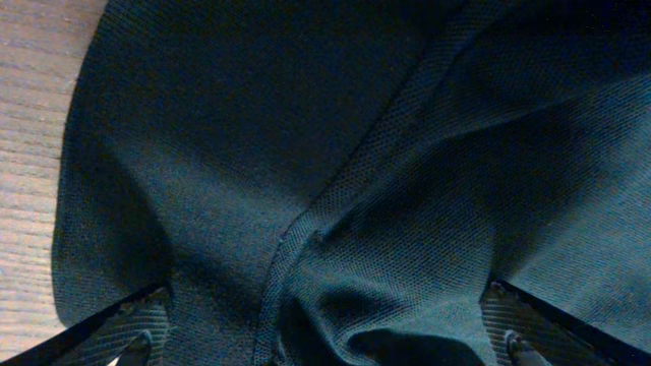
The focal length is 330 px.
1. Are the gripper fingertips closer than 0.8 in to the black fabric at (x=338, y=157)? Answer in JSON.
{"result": false}
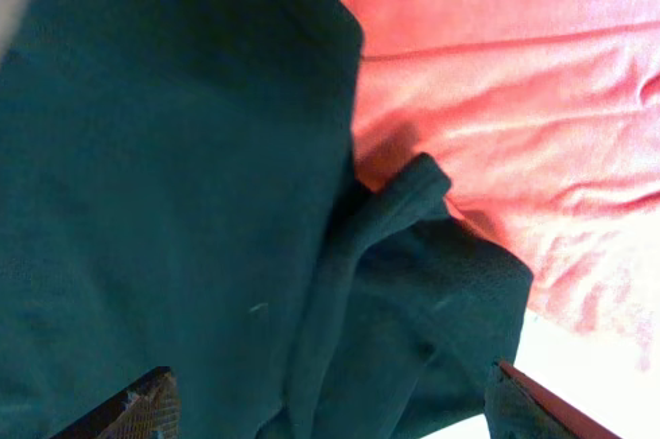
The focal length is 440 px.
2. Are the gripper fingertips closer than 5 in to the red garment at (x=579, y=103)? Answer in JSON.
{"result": false}
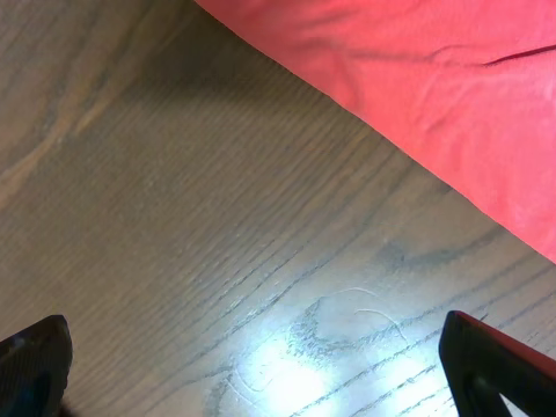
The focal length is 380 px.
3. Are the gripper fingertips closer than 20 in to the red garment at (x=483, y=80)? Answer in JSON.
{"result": true}
